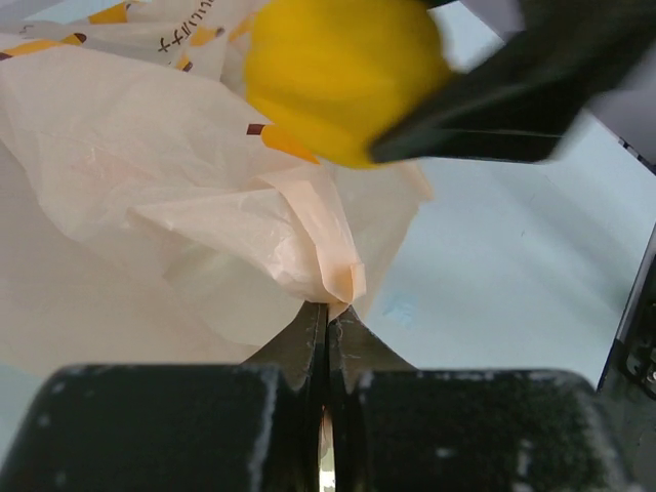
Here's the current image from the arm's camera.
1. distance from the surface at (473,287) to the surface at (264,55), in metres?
0.355 m.
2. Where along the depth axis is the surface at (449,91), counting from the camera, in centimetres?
14.3 cm.
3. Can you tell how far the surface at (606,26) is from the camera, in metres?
0.098 m.
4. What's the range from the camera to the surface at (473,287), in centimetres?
43.6 cm.
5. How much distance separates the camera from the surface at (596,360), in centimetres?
45.1 cm.
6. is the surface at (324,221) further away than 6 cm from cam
Yes.
